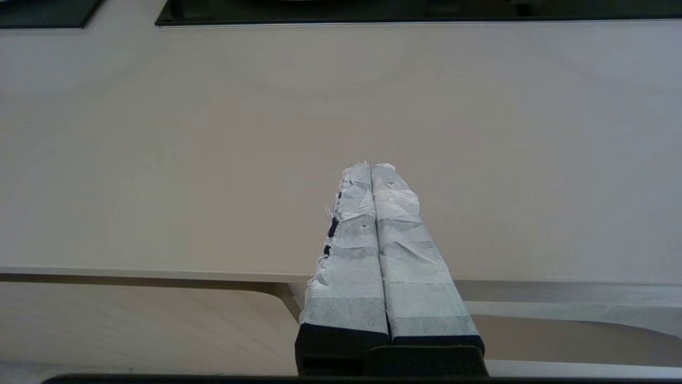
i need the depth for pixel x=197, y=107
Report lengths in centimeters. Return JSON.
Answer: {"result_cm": 32.0}
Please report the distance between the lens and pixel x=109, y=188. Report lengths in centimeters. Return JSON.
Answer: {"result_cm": 27.4}
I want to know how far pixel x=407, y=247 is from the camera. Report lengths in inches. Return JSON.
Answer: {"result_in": 3.7}
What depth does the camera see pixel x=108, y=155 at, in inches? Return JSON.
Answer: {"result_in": 11.5}
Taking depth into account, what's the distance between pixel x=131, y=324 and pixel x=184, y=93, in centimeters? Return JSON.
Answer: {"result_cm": 21.0}
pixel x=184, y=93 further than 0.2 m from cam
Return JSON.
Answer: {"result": true}
